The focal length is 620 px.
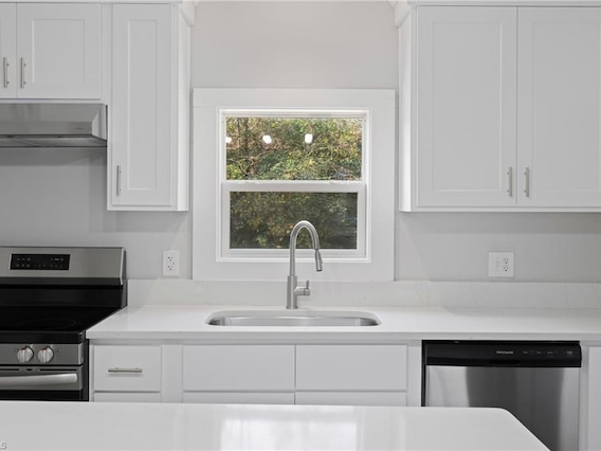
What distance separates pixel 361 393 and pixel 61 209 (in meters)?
1.64

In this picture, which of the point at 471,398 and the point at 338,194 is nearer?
the point at 471,398

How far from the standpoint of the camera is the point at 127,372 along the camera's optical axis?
7.55 feet

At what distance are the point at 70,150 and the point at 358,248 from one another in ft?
4.73

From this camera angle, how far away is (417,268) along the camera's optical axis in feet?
9.69

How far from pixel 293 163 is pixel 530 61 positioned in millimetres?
1144

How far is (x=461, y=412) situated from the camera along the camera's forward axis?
1.25 meters

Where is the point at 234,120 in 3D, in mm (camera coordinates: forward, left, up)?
(3009, 319, 508)

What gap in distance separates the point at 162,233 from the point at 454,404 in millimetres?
1515

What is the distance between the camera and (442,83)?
2.60m

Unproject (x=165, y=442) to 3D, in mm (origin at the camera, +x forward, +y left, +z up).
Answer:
(1054, 228, -366)

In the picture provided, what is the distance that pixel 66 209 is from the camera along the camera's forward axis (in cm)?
294

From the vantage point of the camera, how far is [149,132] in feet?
8.63

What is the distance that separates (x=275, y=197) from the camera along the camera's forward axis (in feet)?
9.91

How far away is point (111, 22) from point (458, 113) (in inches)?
59.1

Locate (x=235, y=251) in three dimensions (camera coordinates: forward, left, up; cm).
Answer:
(302, 31, -13)

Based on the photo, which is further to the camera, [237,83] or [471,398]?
[237,83]

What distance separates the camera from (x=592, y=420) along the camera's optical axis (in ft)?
7.57

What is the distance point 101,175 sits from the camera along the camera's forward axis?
9.62 ft

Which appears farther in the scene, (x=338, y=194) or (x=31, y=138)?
(x=338, y=194)

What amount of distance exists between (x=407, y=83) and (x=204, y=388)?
153 cm
